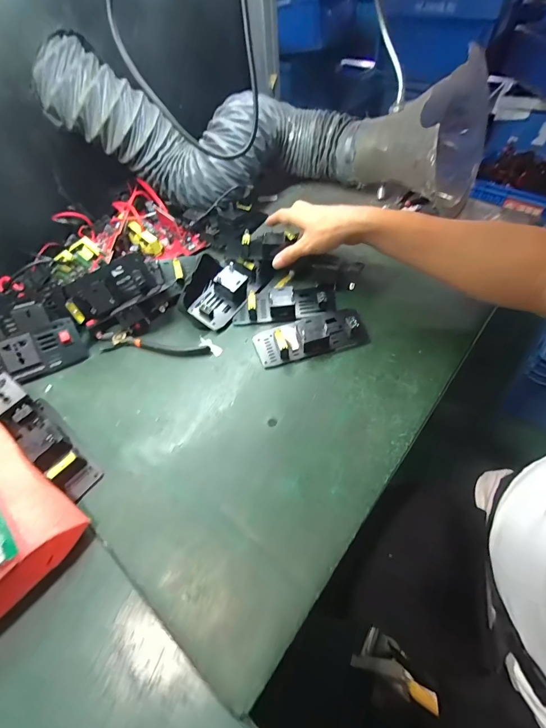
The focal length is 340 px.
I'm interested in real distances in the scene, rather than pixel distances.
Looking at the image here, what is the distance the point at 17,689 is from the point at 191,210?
0.613 meters

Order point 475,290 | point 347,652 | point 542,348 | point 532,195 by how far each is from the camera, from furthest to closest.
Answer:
point 532,195, point 542,348, point 347,652, point 475,290

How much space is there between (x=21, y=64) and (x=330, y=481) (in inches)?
25.40

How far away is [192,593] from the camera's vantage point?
11.49 inches

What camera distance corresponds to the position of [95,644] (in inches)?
10.72

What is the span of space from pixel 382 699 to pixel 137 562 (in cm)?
77.7

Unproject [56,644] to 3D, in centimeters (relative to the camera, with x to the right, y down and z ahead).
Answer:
(-17.4, 22.6, 27.3)

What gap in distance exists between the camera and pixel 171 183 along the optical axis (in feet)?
1.899

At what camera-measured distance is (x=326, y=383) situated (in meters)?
0.399

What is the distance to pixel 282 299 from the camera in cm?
45.4

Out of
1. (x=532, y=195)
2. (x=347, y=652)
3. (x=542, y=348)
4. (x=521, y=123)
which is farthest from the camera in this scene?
(x=521, y=123)

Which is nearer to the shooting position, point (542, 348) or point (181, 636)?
point (181, 636)

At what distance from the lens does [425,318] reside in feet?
1.458

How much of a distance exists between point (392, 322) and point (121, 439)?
1.184ft

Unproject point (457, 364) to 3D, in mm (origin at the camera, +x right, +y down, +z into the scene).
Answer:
(214, 1, 392)

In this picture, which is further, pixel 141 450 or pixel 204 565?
pixel 141 450

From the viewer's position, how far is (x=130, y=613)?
0.283 m

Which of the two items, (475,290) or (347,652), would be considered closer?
(475,290)

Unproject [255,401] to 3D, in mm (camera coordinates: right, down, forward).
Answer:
(-20, 44, 394)

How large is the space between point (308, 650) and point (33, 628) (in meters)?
0.740

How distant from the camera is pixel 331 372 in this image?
40.9cm

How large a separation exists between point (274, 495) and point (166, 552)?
0.367 feet

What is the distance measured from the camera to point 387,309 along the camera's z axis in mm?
461
